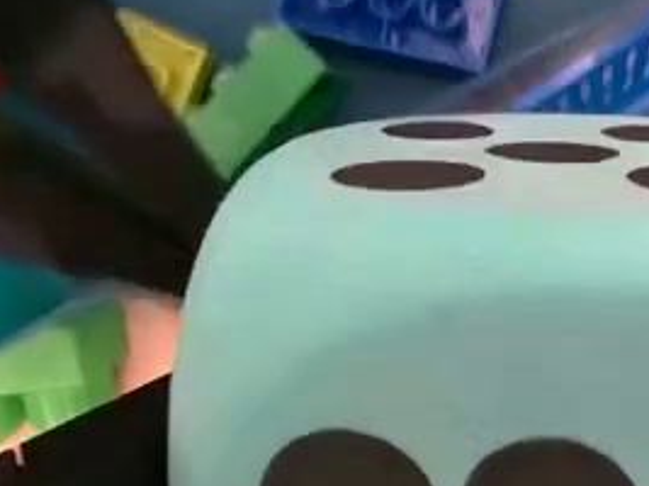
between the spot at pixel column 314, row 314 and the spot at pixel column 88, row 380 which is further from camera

The spot at pixel column 88, row 380

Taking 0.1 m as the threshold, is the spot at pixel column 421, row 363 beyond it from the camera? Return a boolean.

False

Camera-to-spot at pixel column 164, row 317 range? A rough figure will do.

0.28 m

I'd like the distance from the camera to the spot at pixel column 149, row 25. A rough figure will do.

0.26 m

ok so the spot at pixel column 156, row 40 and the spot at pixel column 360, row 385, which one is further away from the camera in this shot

The spot at pixel column 156, row 40

